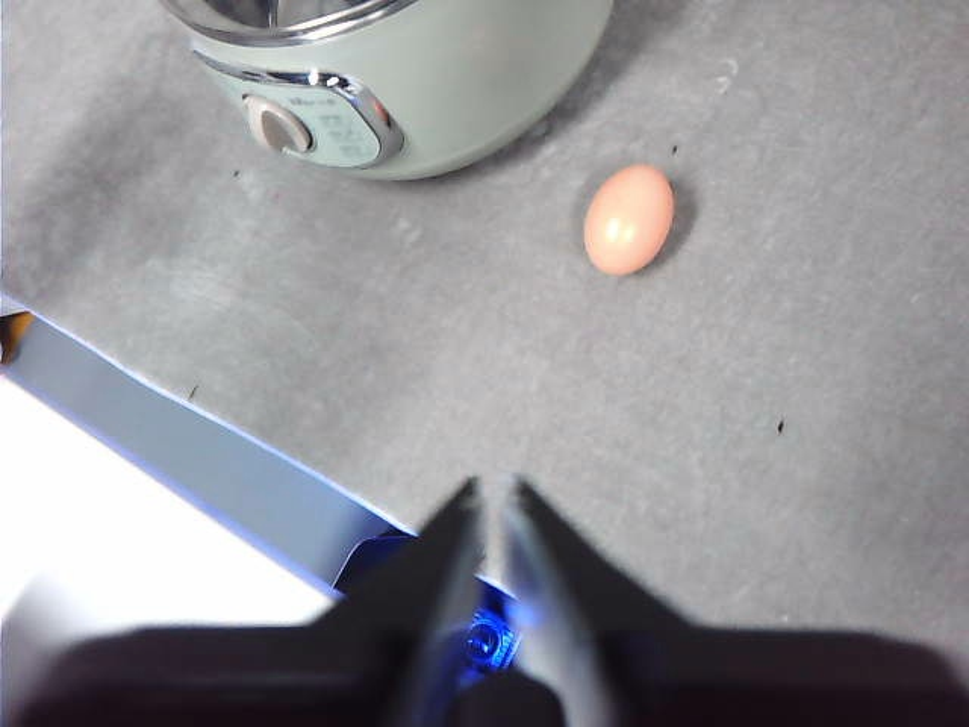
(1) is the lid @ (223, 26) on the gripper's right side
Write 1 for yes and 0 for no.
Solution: 0
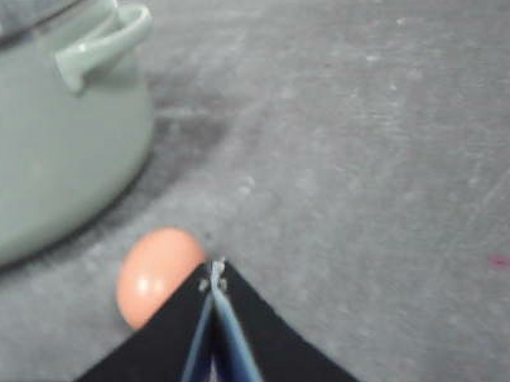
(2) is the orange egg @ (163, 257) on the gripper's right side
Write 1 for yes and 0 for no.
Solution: 0
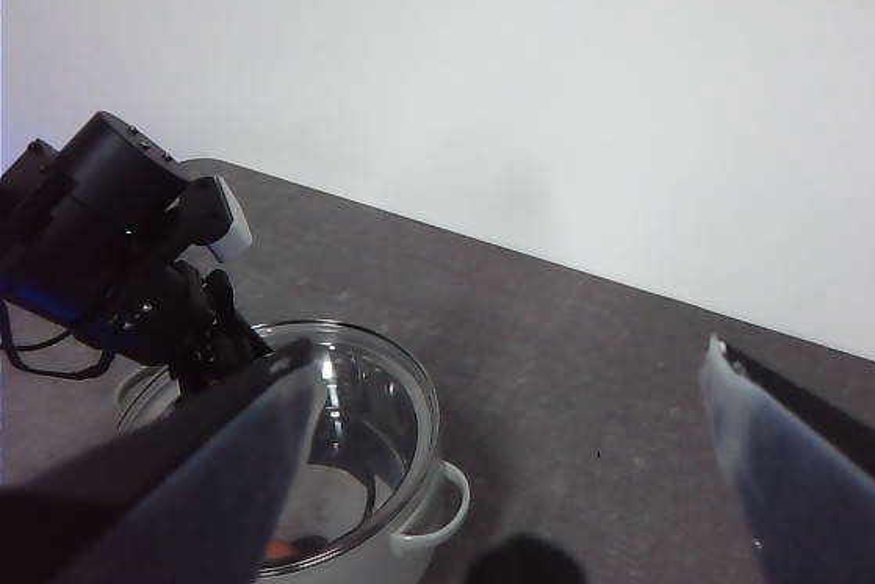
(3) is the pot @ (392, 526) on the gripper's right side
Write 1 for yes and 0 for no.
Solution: 0
